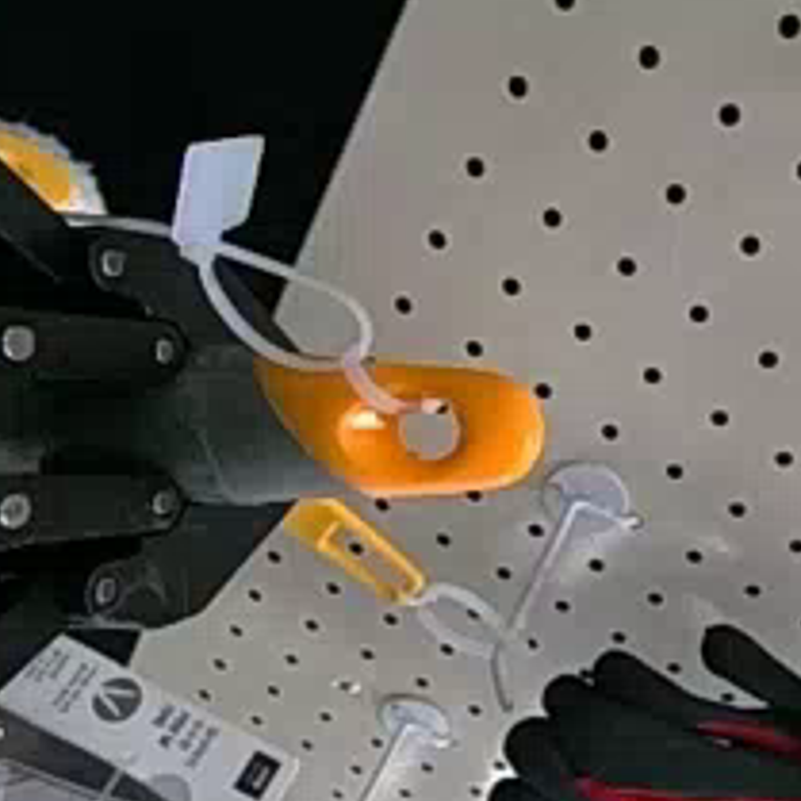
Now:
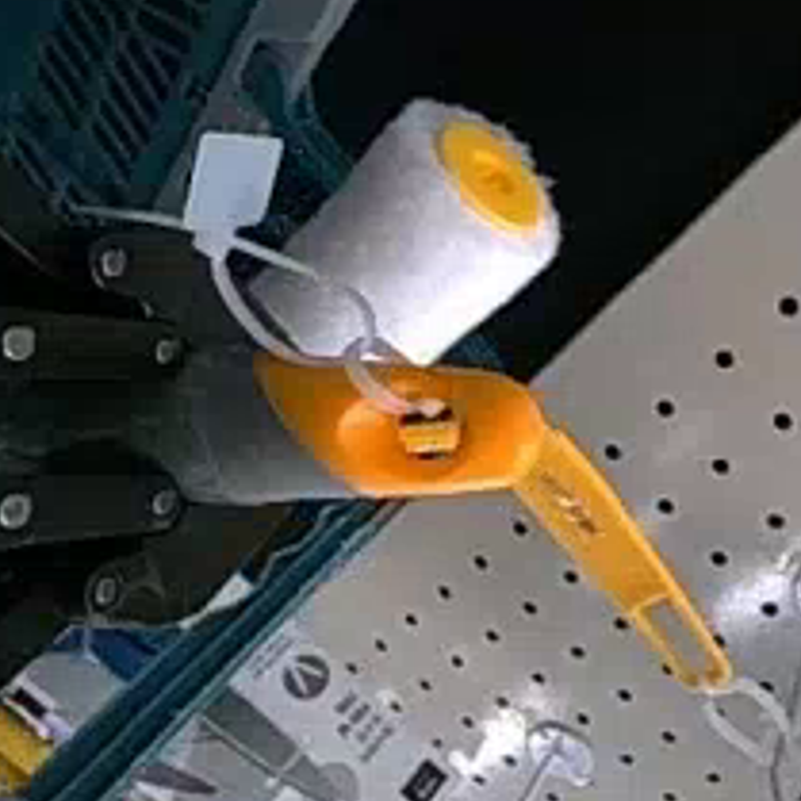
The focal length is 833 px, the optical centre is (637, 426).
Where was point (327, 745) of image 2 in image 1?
[150, 759]
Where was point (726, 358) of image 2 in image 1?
[404, 303]
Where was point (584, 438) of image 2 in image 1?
hidden
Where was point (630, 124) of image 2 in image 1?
[251, 107]
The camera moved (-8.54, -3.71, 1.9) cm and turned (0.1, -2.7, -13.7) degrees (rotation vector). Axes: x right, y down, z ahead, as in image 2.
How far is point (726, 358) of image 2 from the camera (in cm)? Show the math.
Match in image 1: (404, 303)
Lens distortion: small
With the camera's turn undone = (404, 303) rotated by (-0.1, 2.7, 13.7) degrees = (480, 259)
Shift in x = 480 - 726 = -246 px
Pixels from centre = 480 - 637 = -157 px
Depth = (focal length × move right - pixels from centre × move ahead) / shift = (833 × (-8.54) - (-157) × 1.9) / (-246) = (-7113.82 - (-298.3)) / (-246) = -6815.52 / (-246) = 27.7 cm
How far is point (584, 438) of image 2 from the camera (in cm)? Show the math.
Match in image 1: hidden, so can't triangulate
Depth ≈ 30.9 cm
